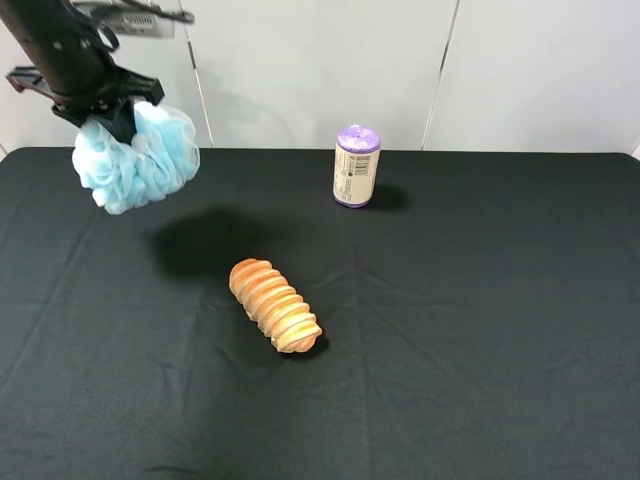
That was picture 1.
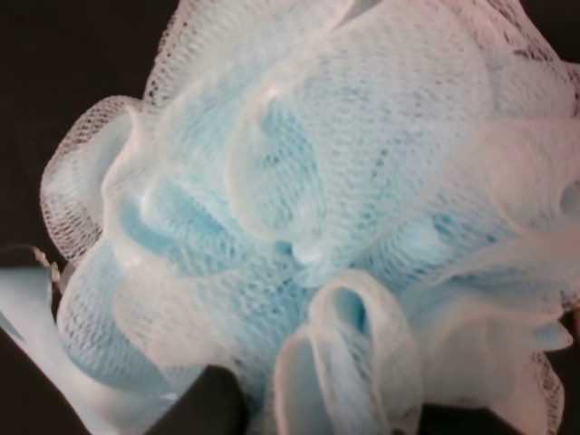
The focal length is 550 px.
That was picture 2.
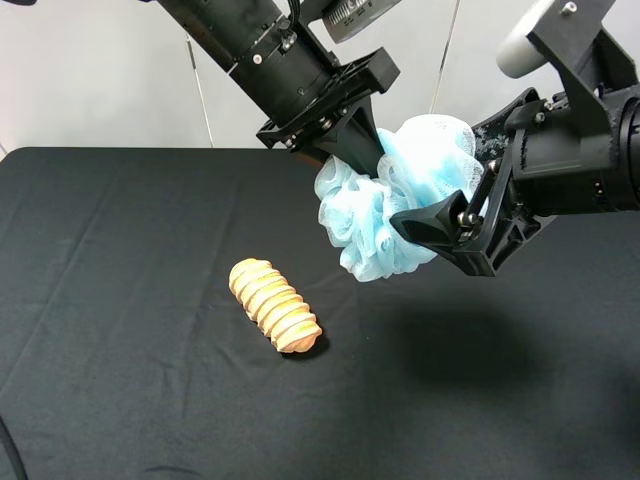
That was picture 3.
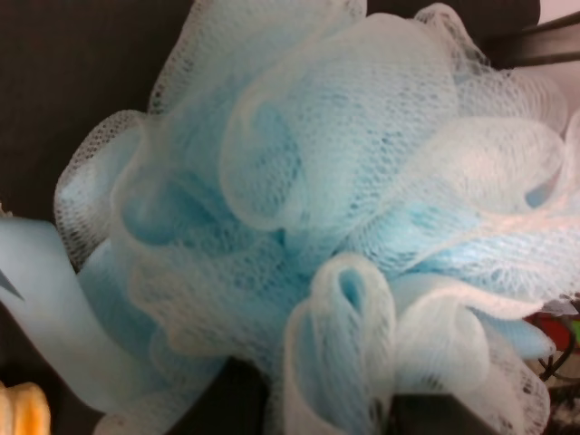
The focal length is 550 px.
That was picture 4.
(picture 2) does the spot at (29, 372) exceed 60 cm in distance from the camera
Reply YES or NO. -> NO
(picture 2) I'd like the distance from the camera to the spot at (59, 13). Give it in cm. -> The camera is 25.4 cm from the spot at (59, 13).
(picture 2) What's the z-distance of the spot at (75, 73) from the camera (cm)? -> I'd say 26.0 cm.
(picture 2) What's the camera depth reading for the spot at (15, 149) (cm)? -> Around 26.7 cm.
